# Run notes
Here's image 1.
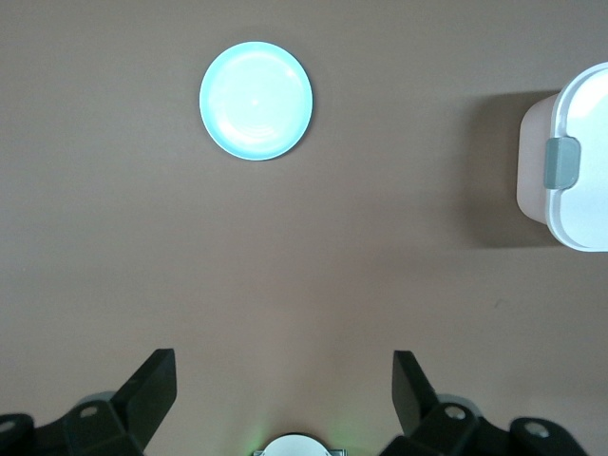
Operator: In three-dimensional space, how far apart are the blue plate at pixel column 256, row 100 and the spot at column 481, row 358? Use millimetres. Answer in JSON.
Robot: {"value_mm": 618}
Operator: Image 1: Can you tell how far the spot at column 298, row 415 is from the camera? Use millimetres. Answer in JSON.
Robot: {"value_mm": 723}
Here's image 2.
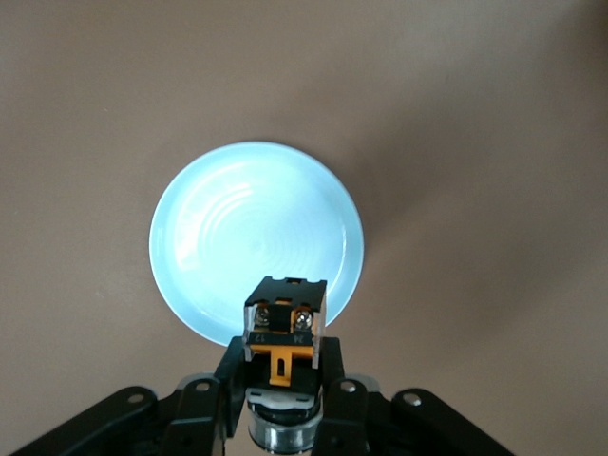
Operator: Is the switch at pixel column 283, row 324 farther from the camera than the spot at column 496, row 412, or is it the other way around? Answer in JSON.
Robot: {"value": "spot at column 496, row 412"}
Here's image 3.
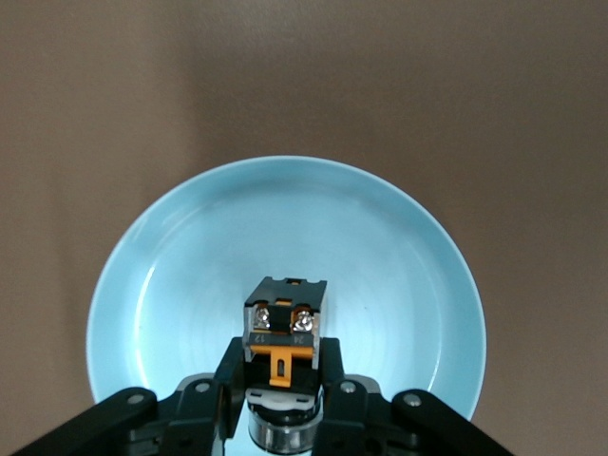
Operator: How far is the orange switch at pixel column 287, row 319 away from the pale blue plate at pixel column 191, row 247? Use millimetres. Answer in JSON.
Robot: {"value_mm": 71}
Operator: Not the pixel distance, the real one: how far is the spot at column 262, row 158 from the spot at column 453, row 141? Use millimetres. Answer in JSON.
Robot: {"value_mm": 96}
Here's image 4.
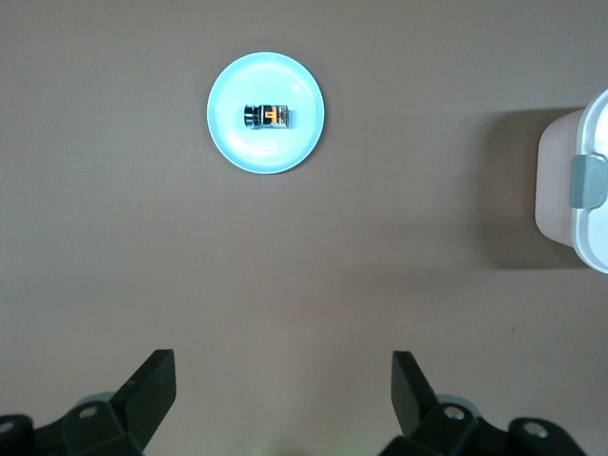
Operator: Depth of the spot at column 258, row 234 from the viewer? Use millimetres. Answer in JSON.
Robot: {"value_mm": 624}
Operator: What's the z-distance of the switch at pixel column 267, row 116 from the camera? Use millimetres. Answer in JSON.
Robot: {"value_mm": 561}
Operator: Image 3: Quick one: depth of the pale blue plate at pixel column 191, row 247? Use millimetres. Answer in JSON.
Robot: {"value_mm": 180}
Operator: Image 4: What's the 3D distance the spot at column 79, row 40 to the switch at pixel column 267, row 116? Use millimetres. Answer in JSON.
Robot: {"value_mm": 338}
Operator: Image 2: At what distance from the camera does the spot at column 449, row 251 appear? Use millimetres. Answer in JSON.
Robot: {"value_mm": 350}
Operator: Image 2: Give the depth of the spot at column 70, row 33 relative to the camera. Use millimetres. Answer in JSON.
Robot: {"value_mm": 303}
